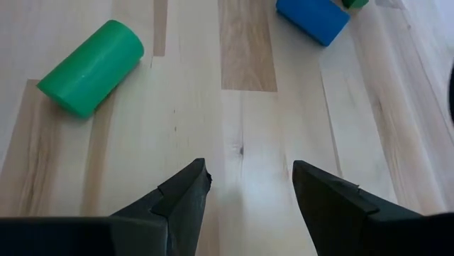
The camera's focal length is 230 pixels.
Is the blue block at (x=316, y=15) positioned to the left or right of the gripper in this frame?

right

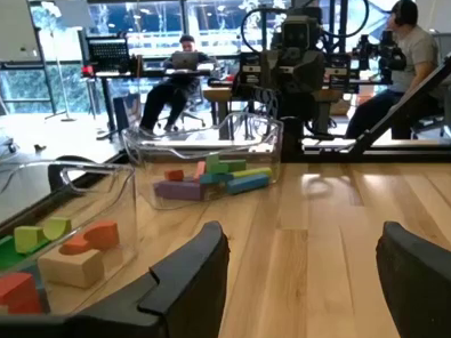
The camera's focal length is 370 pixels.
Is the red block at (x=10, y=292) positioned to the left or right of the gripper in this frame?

left

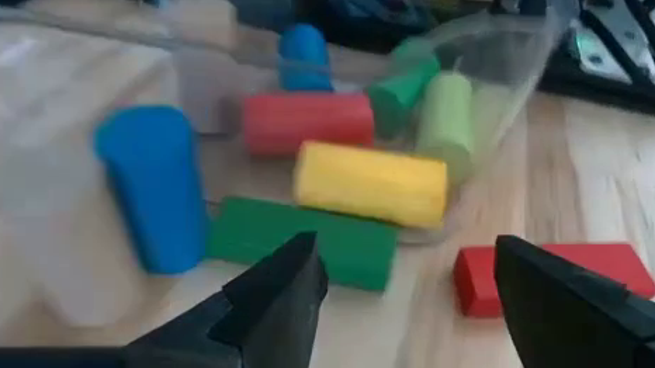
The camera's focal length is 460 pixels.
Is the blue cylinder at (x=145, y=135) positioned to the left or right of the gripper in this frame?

left

